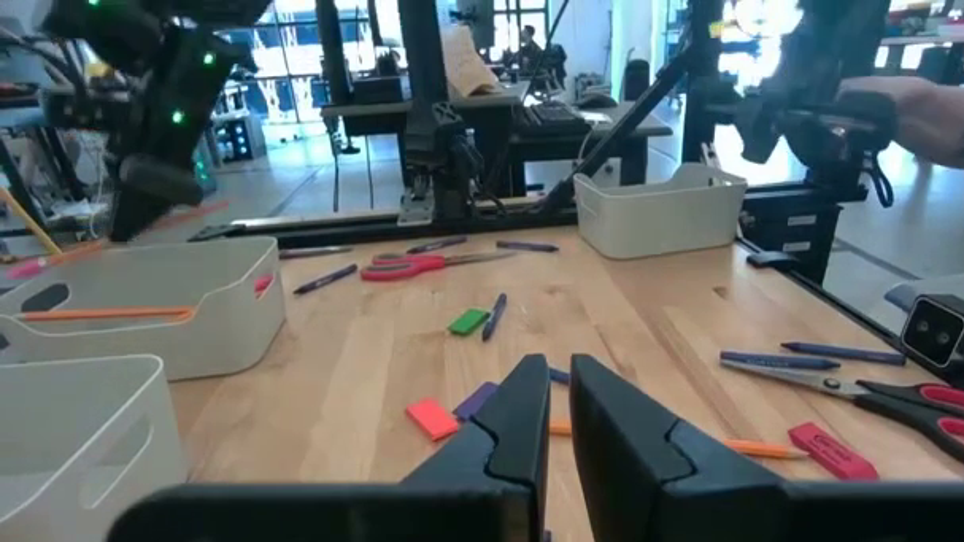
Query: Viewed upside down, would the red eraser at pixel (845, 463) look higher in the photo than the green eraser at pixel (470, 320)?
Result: yes
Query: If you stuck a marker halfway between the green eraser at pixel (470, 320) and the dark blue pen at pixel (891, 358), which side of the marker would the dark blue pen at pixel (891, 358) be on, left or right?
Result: right
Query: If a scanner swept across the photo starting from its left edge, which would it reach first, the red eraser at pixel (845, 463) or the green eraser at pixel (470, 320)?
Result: the green eraser
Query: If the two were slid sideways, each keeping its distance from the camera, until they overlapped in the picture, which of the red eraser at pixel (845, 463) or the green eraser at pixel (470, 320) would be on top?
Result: the red eraser
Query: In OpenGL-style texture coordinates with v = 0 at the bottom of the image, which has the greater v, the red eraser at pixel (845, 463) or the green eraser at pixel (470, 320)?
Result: the green eraser
